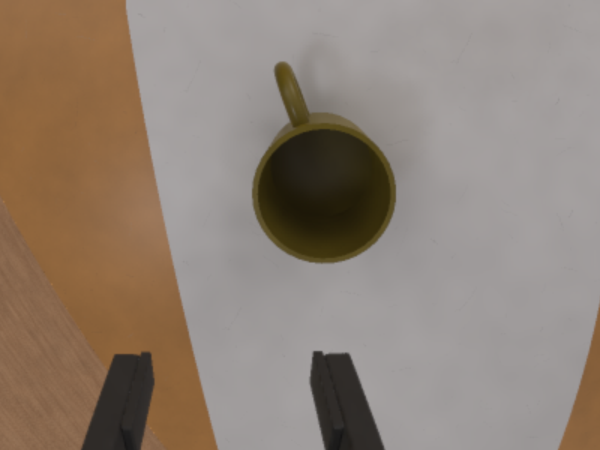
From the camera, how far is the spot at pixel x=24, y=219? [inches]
13.0
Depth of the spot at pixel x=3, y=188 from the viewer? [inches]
12.7
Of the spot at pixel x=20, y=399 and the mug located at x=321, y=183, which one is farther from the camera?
spot at pixel x=20, y=399
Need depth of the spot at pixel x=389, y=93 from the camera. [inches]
11.6
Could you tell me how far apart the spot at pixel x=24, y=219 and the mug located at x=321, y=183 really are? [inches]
9.8
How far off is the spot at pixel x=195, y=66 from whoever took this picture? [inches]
11.4
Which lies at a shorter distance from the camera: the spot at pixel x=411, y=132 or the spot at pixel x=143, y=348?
spot at pixel x=411, y=132
